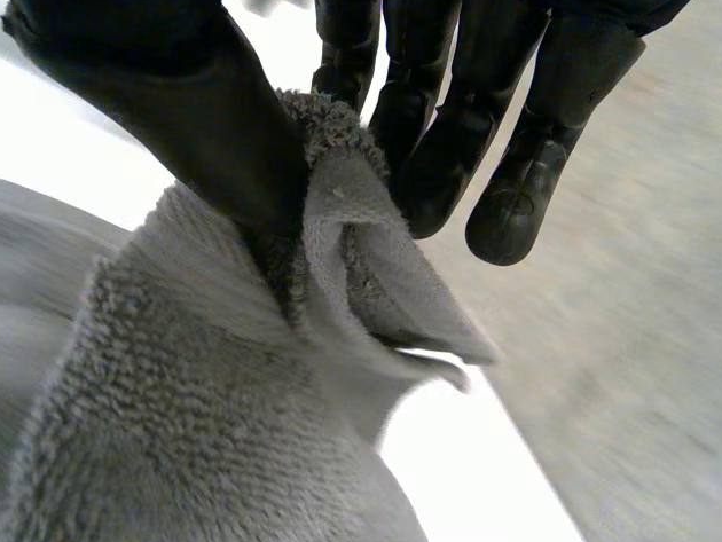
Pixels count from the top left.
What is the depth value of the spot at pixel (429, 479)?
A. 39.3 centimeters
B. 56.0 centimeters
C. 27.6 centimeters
A
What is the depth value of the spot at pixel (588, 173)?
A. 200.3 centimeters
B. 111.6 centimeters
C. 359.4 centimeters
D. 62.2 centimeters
D
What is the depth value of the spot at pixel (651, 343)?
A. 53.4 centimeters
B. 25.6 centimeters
A
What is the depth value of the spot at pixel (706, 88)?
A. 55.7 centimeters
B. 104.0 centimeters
A
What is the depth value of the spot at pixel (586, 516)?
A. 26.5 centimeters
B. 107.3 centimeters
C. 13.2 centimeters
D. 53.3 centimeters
D
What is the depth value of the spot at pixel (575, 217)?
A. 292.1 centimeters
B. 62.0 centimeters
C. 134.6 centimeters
B
